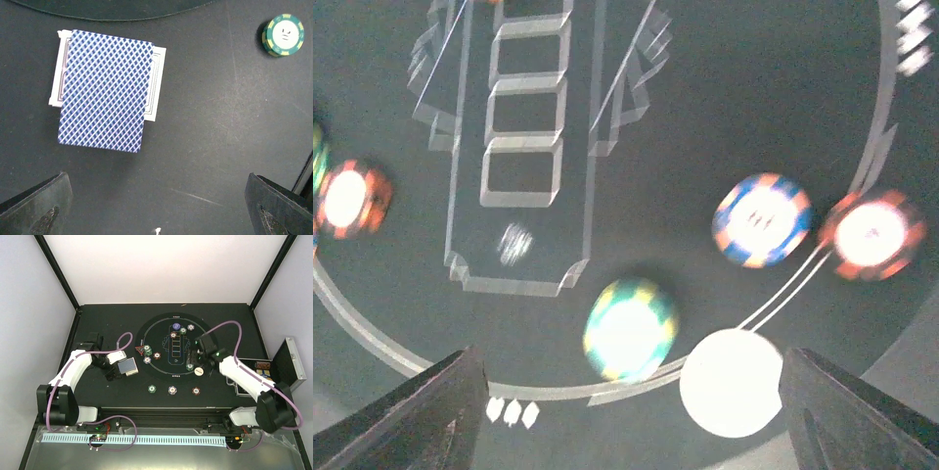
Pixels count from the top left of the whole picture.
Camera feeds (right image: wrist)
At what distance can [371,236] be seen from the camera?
23.8cm

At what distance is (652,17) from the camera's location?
0.21 meters

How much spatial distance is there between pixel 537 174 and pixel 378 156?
0.367ft

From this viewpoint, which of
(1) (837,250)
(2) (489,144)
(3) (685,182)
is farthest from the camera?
(2) (489,144)

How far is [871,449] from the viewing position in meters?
0.06

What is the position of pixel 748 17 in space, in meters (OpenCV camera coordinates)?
(0.067, -0.116, 0.201)

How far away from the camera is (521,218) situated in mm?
218

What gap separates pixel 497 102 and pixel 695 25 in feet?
0.40

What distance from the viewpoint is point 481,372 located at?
0.09 meters

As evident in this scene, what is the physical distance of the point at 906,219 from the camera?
0.570 feet

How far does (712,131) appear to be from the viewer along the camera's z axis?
0.20m

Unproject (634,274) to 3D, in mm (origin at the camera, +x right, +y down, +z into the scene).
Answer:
(6, 20, 202)

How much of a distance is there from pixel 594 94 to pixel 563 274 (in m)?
0.10

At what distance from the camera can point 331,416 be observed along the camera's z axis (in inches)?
9.21

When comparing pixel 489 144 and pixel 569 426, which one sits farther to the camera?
pixel 489 144

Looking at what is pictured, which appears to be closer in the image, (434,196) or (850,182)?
(850,182)

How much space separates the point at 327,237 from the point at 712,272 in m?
0.24

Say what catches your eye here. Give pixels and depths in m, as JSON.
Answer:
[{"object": "white button", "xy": [734, 383], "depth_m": 0.183}, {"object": "red chip", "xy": [871, 235], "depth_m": 0.173}, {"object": "green chip", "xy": [631, 328], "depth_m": 0.175}, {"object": "purple-white chip", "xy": [762, 220], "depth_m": 0.182}]
